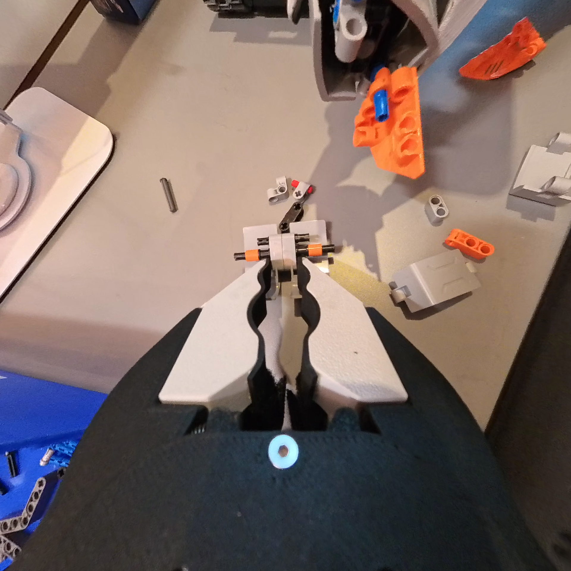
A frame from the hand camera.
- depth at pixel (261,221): 176 mm
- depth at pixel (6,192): 221 mm
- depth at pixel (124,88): 236 mm
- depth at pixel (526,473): 106 mm
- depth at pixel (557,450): 104 mm
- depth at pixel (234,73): 211 mm
